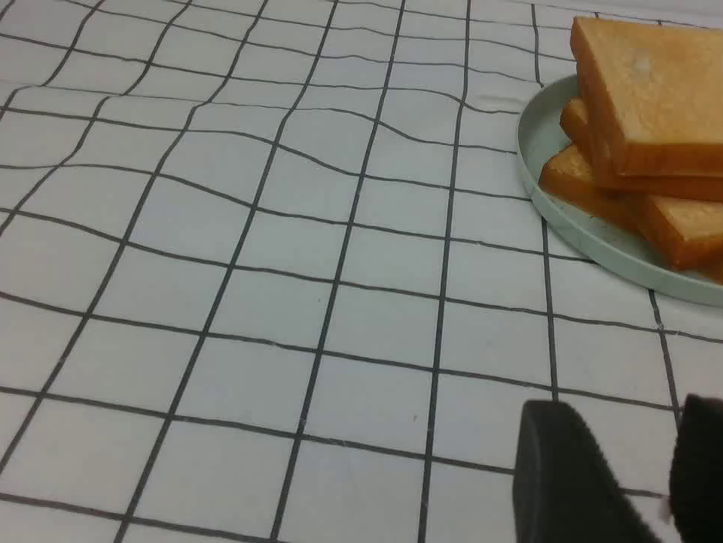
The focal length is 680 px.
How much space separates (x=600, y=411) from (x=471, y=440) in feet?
0.179

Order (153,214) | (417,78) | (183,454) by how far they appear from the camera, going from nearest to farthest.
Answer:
1. (183,454)
2. (153,214)
3. (417,78)

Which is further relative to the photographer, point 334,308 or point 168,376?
point 334,308

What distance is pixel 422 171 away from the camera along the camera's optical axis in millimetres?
360

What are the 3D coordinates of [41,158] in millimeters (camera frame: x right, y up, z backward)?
(-156, 55, -335)

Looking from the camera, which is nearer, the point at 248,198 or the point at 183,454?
the point at 183,454

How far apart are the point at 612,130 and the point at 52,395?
0.820 feet

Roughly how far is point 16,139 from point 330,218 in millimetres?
164

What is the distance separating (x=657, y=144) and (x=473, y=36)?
220 millimetres

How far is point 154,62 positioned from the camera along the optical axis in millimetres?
410

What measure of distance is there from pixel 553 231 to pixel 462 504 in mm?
156

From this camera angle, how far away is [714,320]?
30.3 cm

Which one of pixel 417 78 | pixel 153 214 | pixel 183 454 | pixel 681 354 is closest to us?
pixel 183 454

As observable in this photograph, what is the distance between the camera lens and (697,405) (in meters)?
0.111

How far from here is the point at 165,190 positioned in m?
0.327

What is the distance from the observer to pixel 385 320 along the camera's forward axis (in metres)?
0.287

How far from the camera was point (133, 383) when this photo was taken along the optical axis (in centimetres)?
25.6

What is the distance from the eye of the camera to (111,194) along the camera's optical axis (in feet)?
1.056

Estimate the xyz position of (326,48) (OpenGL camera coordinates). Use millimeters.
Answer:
(-22, 143, -439)

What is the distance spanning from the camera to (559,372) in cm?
27.6

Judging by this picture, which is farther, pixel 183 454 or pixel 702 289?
pixel 702 289

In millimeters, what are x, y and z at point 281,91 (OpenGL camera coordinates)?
(-47, 105, -398)

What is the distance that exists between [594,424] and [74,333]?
0.674 ft
